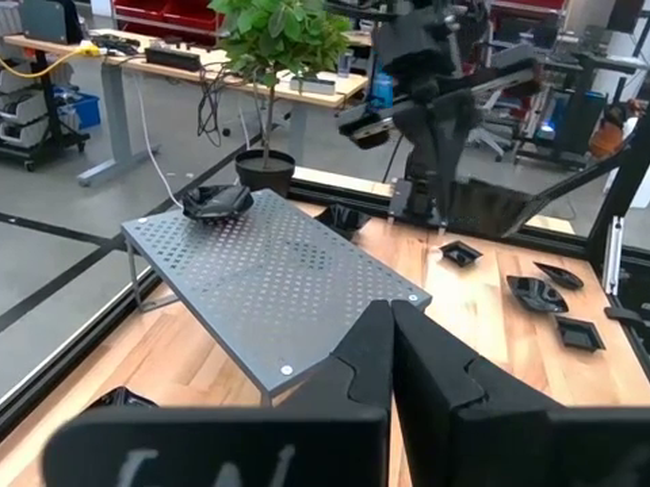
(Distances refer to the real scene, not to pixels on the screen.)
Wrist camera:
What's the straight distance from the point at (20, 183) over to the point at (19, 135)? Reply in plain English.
In the real scene, the point at (20, 183) and the point at (19, 135) are separated by 1.0 ft, point to point.
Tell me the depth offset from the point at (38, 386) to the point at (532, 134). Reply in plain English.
The camera's distance to the point at (532, 134) is greater than its distance to the point at (38, 386) by 11.2 ft.
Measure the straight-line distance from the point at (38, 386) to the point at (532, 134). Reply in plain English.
Measured point to point, the point at (38, 386) and the point at (532, 134) are 13.9 ft apart.
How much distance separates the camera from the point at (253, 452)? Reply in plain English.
The point at (253, 452) sits 0.1 ft from the camera.
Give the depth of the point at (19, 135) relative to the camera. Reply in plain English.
The point at (19, 135) is at a depth of 9.2 ft.
